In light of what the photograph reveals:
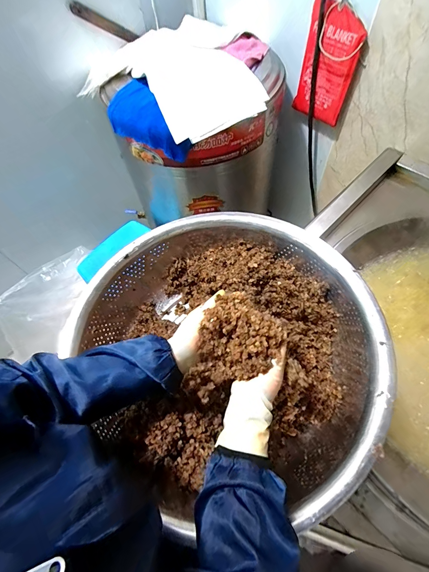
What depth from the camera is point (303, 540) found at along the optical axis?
3.389 feet

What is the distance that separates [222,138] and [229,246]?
1.174 feet

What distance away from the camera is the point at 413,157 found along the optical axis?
917 millimetres

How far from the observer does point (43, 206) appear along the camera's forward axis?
119.0 centimetres

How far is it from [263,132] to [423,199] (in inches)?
23.75

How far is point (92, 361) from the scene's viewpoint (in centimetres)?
38.5

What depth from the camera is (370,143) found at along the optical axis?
38.44 inches

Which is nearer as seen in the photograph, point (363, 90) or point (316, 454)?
point (316, 454)

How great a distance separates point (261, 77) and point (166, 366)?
2.920 feet

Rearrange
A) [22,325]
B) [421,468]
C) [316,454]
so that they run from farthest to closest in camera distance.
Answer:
[22,325] → [421,468] → [316,454]

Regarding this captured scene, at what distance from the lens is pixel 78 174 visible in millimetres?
1119

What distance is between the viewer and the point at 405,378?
690 mm

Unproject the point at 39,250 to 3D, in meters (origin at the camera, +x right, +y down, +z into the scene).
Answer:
(-0.899, -0.183, 1.423)

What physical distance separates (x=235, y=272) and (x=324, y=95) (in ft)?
2.54

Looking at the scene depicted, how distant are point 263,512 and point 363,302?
362mm

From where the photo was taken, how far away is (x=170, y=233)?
0.63 meters

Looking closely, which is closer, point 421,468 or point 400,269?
point 421,468

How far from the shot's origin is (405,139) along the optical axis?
0.90 m

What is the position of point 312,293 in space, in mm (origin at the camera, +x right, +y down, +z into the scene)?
(204, 16, 576)

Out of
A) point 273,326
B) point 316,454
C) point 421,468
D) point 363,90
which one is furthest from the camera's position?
point 363,90

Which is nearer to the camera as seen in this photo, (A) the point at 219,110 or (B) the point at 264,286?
(B) the point at 264,286

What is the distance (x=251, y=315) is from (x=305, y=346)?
246 mm

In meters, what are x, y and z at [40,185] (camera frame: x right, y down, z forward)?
(-0.675, -0.388, 1.074)
